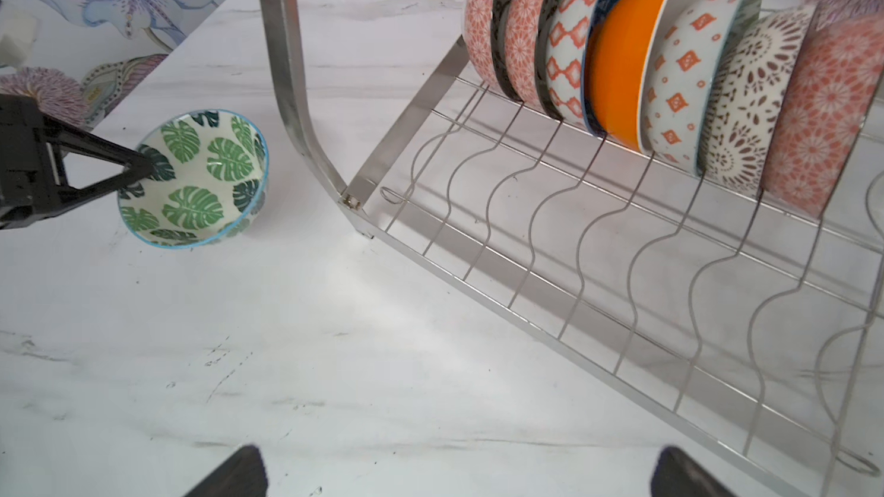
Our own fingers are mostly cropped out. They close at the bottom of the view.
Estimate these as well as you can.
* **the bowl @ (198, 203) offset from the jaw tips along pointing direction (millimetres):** 270
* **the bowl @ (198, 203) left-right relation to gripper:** left
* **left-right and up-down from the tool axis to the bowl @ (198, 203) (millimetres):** left by 233, then down by 39
